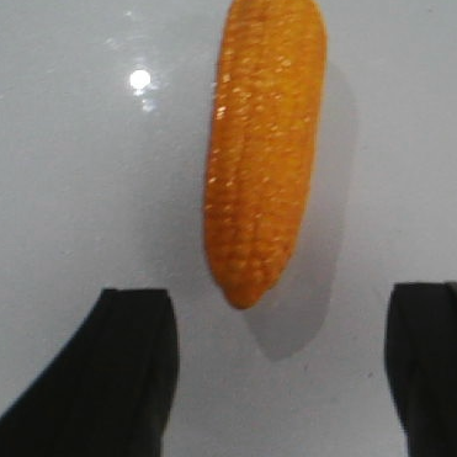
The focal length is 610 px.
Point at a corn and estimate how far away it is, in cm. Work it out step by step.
Location: (272, 57)
Edges: (211, 140), (312, 152)
Size in the image = √((312 − 211)² + (152 − 140)²) = 102 px
Real size ≈ 4.1 cm
Distance from the camera = focal length × real size ÷ size in the image = 610 × 4.1 ÷ 102 = 24.5 cm
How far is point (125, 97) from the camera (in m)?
0.292
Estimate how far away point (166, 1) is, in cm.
30.8
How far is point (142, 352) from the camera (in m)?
0.092
